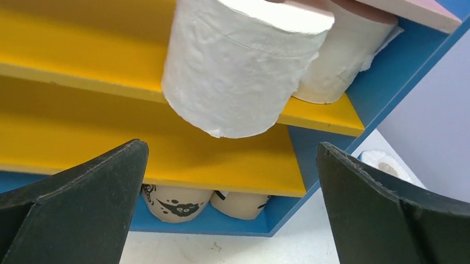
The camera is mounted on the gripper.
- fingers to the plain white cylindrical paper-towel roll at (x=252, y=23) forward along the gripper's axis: 7 cm
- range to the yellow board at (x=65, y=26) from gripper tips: 21 cm
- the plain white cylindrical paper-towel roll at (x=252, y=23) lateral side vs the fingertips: right
